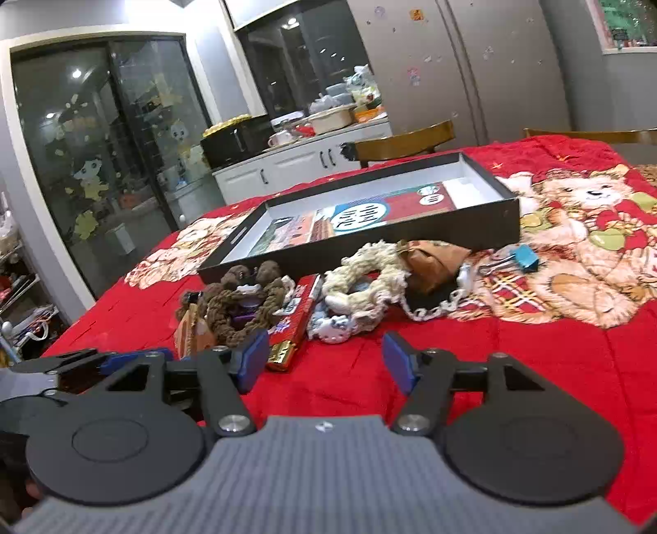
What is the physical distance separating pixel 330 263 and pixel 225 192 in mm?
2134

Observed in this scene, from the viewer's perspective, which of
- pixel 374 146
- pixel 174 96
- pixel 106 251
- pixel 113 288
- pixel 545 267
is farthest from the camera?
pixel 174 96

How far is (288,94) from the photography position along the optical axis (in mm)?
2139

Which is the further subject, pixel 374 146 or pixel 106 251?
pixel 106 251

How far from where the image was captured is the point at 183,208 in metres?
1.99

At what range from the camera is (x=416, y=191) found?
1.280 ft

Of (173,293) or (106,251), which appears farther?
(106,251)

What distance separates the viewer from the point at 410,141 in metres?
1.02

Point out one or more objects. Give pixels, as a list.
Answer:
- white rope ring (370,279)

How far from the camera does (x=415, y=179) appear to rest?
413 mm

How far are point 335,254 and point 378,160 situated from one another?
95.9 centimetres

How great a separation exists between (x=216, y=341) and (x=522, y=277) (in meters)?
0.24

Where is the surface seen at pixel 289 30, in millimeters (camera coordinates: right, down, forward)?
(-276, -1753, 1844)

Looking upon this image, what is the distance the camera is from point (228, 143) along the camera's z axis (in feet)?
6.44

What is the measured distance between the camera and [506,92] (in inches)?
40.93

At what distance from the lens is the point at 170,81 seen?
186.7 cm

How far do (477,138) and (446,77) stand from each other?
0.31 metres

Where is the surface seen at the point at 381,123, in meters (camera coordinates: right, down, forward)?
(0.324, -0.790, 1.630)
